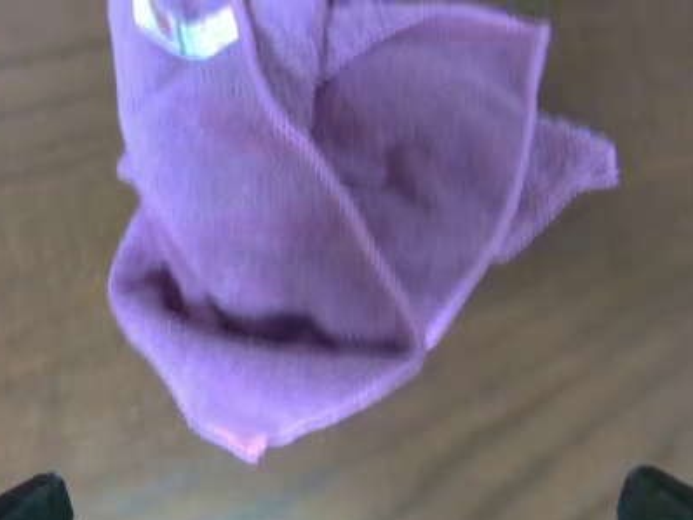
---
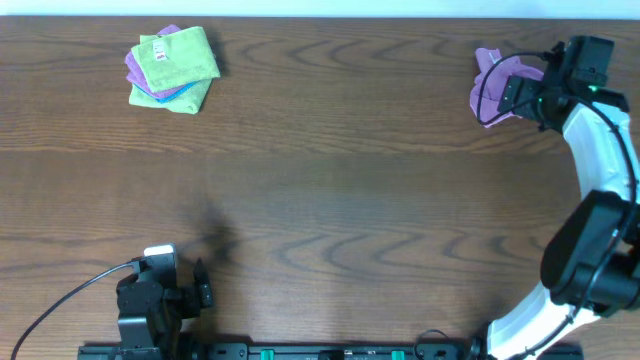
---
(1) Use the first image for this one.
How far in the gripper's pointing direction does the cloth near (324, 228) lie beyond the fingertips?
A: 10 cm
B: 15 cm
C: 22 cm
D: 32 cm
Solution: A
